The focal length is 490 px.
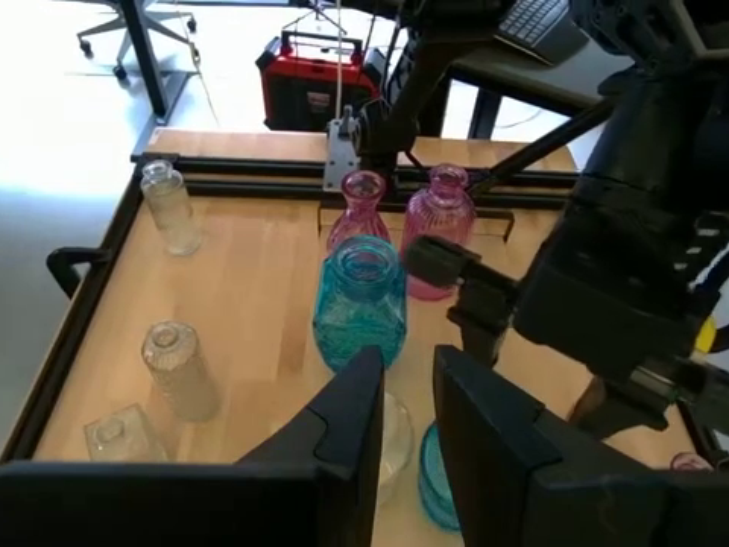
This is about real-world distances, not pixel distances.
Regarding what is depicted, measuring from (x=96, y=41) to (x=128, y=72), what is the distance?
1.399ft

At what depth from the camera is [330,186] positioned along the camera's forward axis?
77.2 cm

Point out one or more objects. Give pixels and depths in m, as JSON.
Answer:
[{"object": "squarish teal vase", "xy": [363, 306], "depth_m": 0.337}]

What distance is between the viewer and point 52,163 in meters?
2.08

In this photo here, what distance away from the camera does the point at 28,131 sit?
222.2cm

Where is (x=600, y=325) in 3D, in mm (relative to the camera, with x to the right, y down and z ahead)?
(101, 22, 210)

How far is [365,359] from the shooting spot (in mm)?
95

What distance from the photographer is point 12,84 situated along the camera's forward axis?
2.46 m

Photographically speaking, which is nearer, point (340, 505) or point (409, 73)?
point (340, 505)

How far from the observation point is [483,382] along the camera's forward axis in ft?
0.28

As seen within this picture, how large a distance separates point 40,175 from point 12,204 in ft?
0.61

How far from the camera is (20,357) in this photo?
148.6cm

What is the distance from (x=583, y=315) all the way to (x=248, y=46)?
304.5 cm

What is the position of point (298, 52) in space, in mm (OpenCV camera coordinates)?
(-274, -918, 2042)

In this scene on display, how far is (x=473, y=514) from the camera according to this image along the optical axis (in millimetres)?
78

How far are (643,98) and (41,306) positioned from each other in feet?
6.07

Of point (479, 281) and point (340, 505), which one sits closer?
point (340, 505)

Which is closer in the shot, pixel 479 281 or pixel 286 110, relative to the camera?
pixel 479 281
